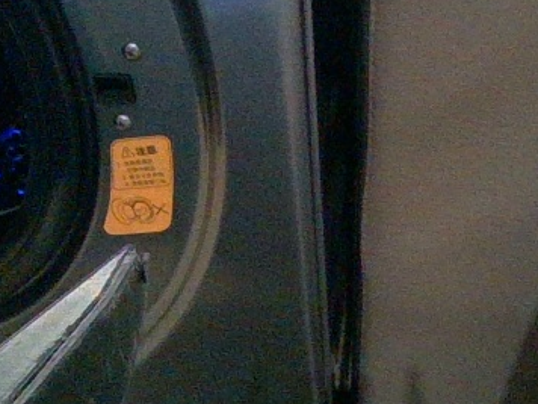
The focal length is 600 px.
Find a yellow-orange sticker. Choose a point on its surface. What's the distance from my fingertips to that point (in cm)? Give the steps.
Where the fingertips would meet: at (377, 256), depth ≈ 10.0 cm
Yellow-orange sticker: at (142, 167), depth ≈ 29.9 cm
Forward = object depth - fingertip depth = 29.9 - 10.0 = 19.9 cm
Right of the fingertips ≈ -10.1 cm
Down from the fingertips ≈ 0.1 cm
Total distance = √(forward² + right² + down²) = √(19.9² + (-10.1)² + 0.1²) = 22.3 cm
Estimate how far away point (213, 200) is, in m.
0.305
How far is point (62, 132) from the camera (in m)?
0.298
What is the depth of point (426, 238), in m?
0.322
